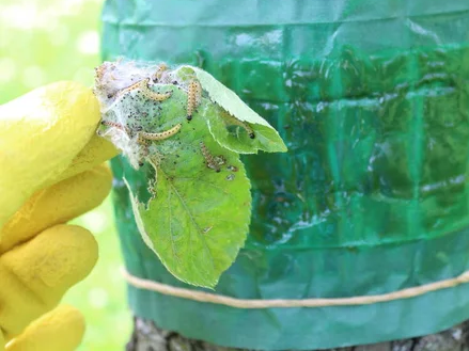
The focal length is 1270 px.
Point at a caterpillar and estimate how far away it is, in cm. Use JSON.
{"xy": [145, 91], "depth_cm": 46.2}
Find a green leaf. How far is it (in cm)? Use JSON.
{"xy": [185, 161], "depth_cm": 46.8}
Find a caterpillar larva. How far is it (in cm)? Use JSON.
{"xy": [160, 133], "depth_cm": 46.2}
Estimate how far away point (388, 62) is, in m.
0.509
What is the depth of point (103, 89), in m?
0.474
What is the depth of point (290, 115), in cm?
50.9
